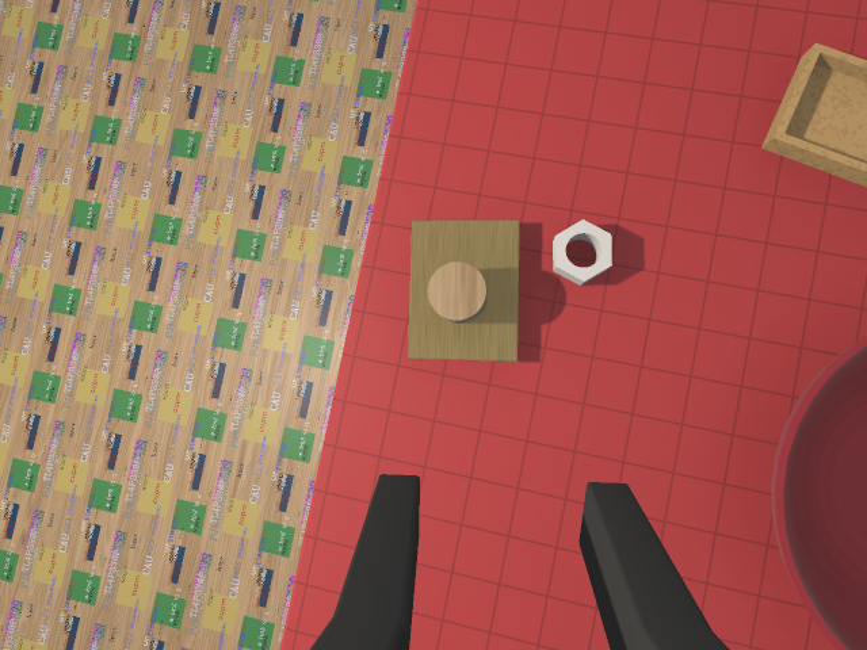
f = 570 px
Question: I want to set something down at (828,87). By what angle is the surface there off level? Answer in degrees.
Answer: 0

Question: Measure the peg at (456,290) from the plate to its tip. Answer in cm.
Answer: 2.1

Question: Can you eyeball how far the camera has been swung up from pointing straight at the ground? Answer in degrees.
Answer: 8

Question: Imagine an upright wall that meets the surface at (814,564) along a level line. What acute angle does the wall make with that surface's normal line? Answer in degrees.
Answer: 43

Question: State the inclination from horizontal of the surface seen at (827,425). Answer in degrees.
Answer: 31

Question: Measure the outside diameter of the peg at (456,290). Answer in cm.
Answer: 2.6

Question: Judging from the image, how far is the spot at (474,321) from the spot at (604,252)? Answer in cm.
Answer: 6.9

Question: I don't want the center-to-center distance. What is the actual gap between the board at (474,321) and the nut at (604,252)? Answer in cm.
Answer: 1.7

